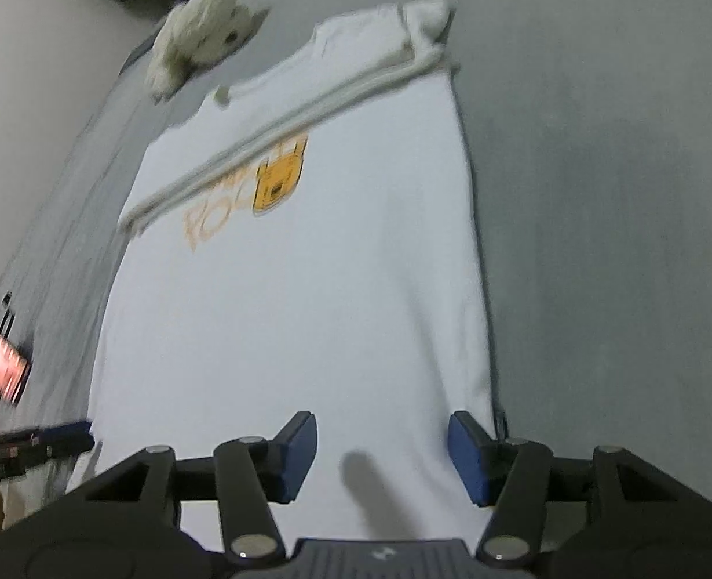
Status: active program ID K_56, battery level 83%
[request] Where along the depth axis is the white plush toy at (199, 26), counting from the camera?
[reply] about 53.7 cm
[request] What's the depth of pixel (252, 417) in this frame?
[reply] about 21.7 cm
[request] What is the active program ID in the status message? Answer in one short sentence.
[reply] The active program ID is K_56.
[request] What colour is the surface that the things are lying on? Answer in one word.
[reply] Grey
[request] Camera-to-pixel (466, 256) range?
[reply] about 19.4 cm
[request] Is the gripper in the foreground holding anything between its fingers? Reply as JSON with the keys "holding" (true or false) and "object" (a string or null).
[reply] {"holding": false, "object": null}
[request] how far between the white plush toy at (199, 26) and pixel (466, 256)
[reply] about 59.3 cm
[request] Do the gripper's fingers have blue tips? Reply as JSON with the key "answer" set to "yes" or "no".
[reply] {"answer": "yes"}
